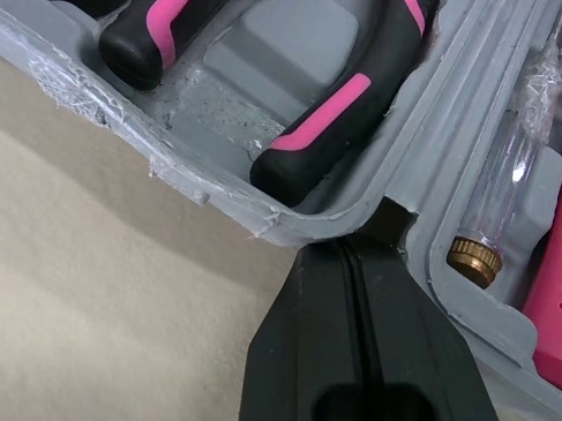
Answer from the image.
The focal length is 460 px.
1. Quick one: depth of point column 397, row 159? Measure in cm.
8.6
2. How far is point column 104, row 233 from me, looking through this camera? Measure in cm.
10.1
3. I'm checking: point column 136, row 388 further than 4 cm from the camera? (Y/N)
Y
